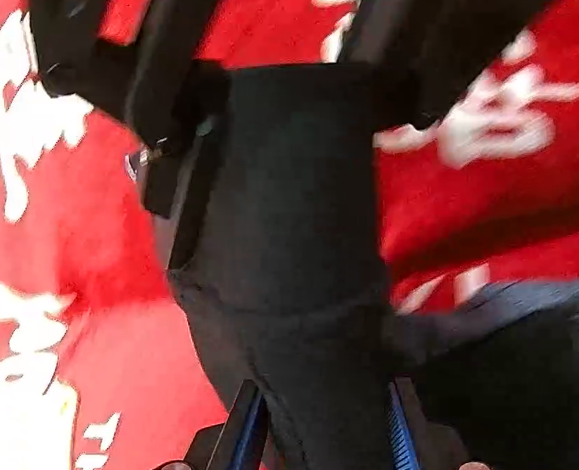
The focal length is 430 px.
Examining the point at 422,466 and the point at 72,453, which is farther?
the point at 72,453

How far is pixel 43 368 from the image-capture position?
398 millimetres

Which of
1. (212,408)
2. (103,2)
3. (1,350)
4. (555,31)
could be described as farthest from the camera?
(1,350)

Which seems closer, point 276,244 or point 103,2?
point 103,2

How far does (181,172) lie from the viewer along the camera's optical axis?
95 millimetres

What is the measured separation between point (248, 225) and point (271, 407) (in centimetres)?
5.0

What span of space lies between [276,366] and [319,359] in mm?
11

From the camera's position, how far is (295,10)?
10.24 inches

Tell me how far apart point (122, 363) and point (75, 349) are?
0.08m

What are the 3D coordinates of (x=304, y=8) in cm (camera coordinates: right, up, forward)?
(0.7, 15.0, 25.9)

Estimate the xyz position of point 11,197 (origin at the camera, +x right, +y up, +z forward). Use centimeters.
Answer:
(-25.5, 4.0, 33.9)

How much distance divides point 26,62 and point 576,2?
0.40 m

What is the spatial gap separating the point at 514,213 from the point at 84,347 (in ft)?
1.36

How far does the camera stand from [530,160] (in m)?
0.26

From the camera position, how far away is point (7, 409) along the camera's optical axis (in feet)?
1.22

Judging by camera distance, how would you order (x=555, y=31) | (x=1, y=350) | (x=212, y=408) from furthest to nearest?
(x=1, y=350)
(x=212, y=408)
(x=555, y=31)

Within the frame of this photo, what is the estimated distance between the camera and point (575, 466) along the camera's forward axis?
0.407ft

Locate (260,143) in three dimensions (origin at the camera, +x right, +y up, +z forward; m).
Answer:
(-0.006, 0.020, 0.092)

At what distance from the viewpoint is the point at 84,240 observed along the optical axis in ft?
1.19

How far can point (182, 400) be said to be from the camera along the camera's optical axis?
320 mm

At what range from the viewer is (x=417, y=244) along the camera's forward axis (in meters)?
0.32

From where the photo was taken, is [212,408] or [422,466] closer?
[422,466]

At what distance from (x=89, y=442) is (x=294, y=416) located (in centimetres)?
29.3
